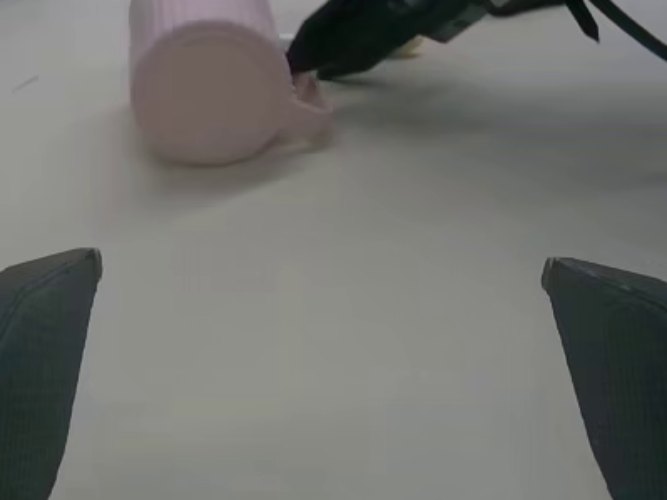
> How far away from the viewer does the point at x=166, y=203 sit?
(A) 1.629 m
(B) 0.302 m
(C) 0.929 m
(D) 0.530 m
(B) 0.302 m
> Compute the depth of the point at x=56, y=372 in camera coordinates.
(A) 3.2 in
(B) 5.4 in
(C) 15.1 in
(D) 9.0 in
(A) 3.2 in
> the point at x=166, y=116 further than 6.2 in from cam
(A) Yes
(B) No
(A) Yes
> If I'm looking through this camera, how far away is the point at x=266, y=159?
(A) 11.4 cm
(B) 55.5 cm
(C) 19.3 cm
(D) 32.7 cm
(D) 32.7 cm
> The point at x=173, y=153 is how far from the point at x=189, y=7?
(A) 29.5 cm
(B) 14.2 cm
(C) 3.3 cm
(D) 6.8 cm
(D) 6.8 cm
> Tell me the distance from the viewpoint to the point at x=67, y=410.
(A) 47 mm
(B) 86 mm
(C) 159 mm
(B) 86 mm
